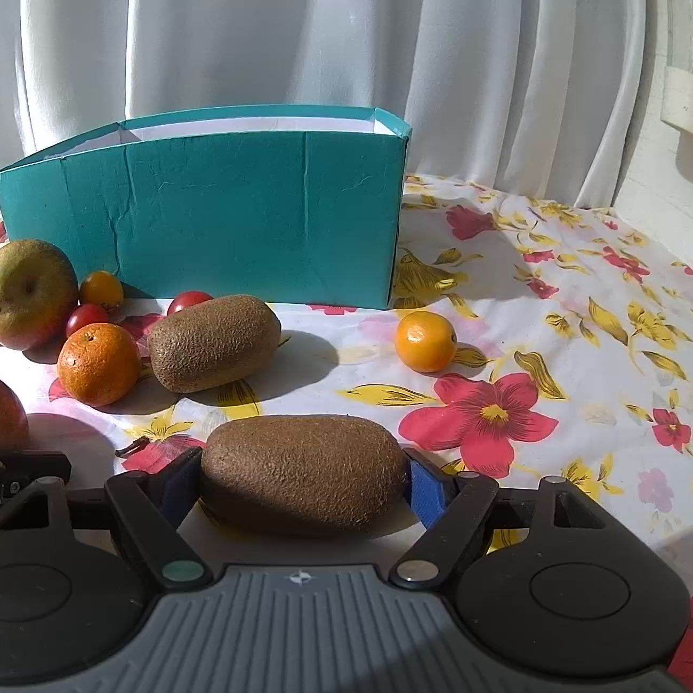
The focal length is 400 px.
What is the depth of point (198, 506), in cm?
14.6
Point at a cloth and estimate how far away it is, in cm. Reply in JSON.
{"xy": [562, 331], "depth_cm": 23.6}
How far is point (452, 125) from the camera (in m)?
0.428
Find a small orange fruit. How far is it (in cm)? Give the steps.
Pixel: (426, 340)
Endpoints: (394, 333), (456, 351)
Size in the image = sqrt((456 - 394)^2 + (351 - 333)^2) = 65 px
True size: about 3.4 cm
Distance = focal length * true size / size in the image = 400 * 3.4 / 65 = 20.9 cm
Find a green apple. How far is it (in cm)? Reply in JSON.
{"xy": [27, 292], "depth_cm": 19.3}
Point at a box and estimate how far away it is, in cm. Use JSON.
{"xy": [210, 219], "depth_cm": 22.4}
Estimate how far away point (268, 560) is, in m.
0.131
